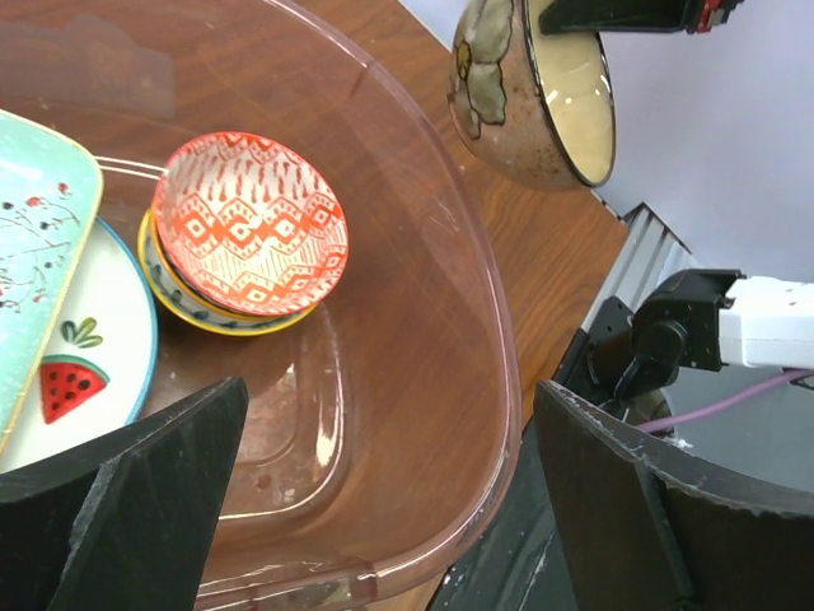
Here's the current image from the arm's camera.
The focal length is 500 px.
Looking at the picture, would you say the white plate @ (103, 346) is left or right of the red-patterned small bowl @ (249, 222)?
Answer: Left
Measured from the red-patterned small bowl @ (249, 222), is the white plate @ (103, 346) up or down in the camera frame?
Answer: Down
